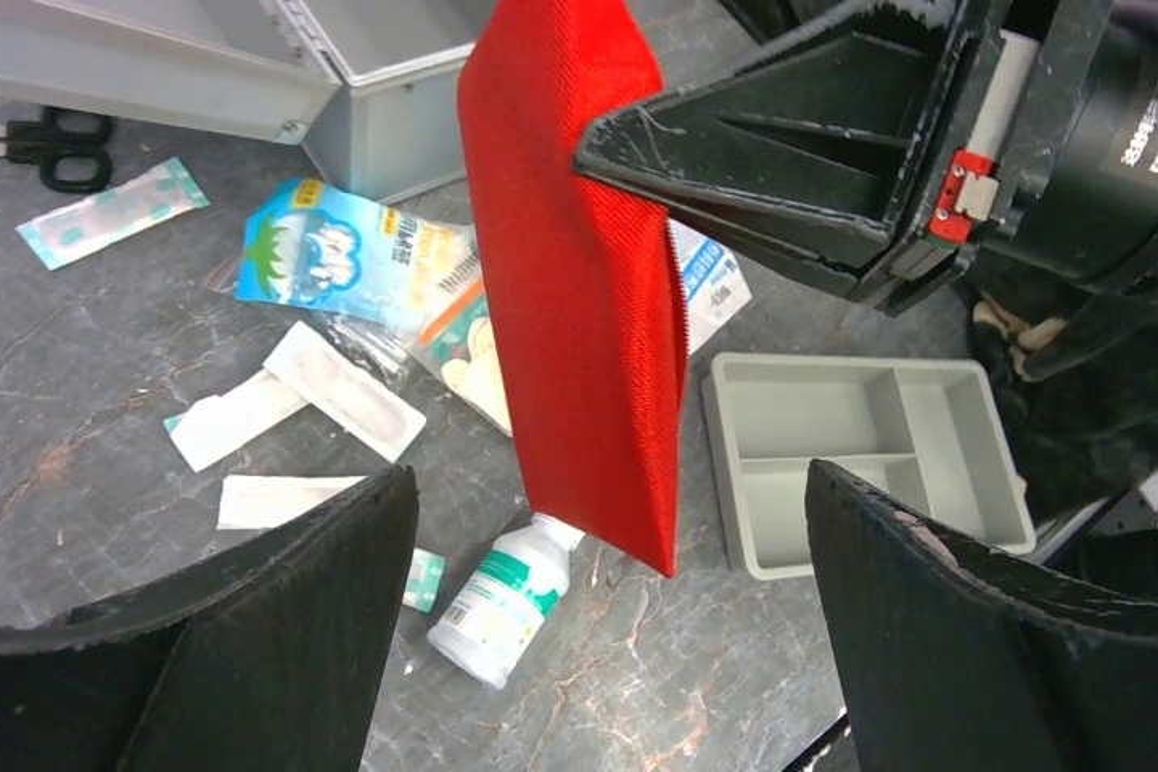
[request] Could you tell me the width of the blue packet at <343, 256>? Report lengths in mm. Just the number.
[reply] 70
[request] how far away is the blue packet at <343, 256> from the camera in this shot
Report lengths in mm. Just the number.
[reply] 390
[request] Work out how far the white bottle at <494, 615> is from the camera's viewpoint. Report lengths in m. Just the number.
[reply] 0.337
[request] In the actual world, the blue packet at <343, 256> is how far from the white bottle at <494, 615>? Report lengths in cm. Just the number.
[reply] 21.4
